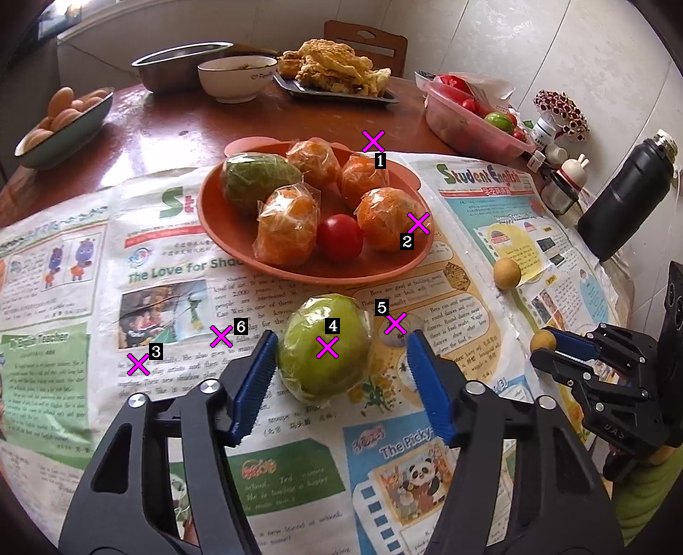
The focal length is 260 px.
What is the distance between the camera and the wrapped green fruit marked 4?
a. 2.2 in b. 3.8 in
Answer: b
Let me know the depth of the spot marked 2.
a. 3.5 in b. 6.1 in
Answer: b
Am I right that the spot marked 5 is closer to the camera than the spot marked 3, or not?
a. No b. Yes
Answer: a
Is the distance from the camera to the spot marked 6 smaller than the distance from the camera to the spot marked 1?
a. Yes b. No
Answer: a
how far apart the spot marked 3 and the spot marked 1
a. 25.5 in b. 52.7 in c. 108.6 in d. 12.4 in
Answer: d
